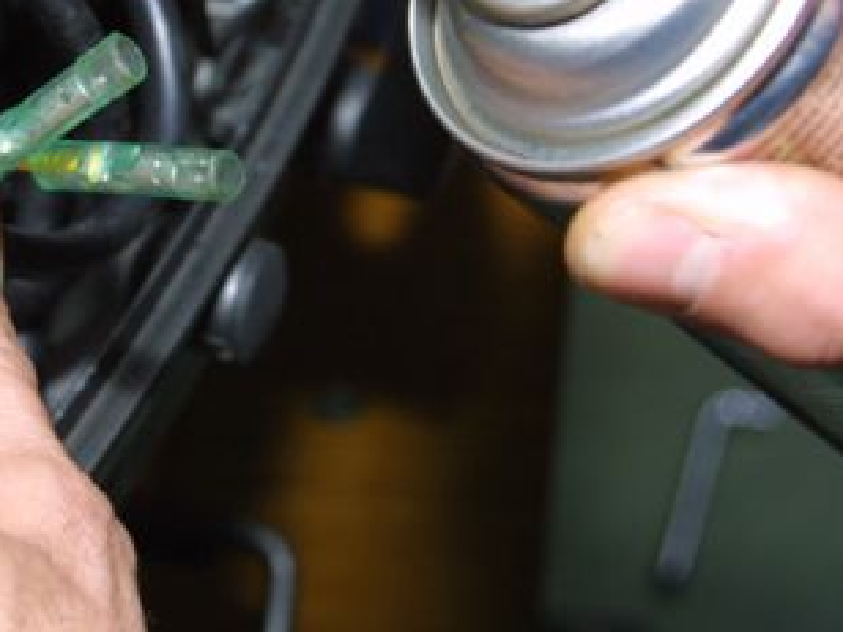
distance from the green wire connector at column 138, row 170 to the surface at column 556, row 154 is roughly 7.2 cm
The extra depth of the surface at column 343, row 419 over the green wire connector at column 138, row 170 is 35.4 cm.
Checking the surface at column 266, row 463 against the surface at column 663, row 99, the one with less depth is the surface at column 663, row 99.
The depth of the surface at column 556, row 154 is 34.2 cm.
